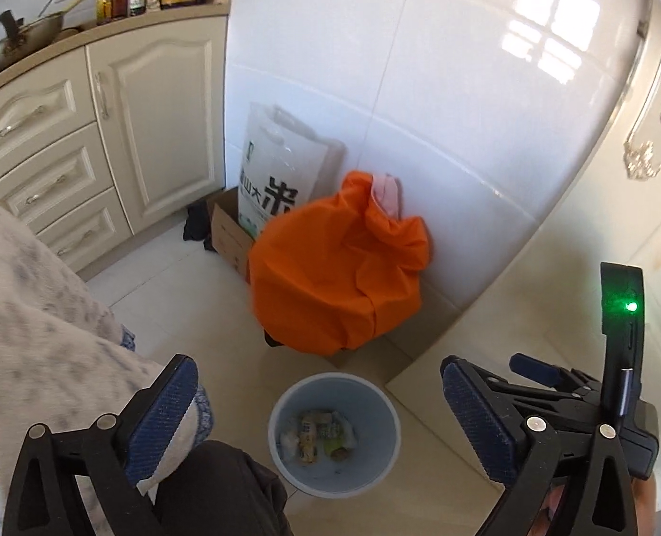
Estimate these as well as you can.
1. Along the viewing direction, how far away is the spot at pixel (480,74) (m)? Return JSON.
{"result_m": 0.353}
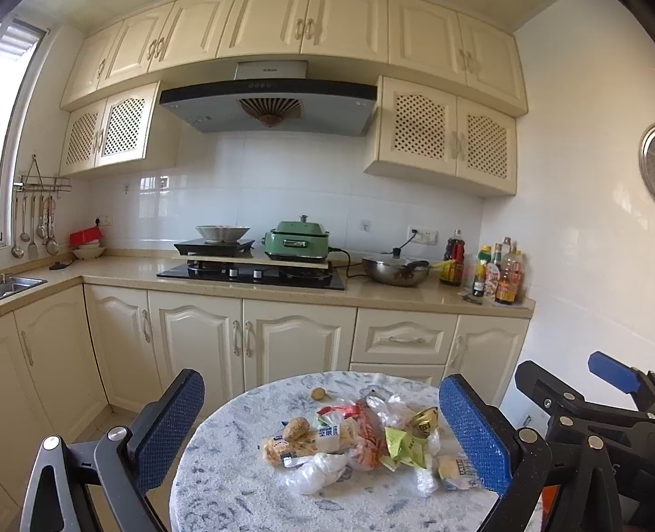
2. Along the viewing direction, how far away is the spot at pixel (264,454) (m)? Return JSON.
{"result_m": 0.339}
